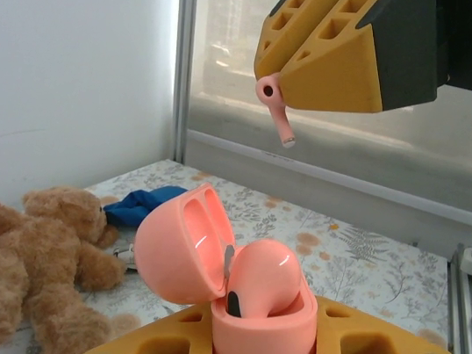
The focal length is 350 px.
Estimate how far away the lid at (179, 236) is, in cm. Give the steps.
Physical span ≈ 2.1 cm
Opposite edges: (165, 203), (207, 300)
Span in the image = sqrt((207 - 165)^2 + (300 - 203)^2) = 106 px
Depth = focal length * physical span / span in the image = 350 * 2.1 / 106 = 6.9 cm
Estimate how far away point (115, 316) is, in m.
0.431
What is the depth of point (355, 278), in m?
0.575
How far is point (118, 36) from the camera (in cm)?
71.5
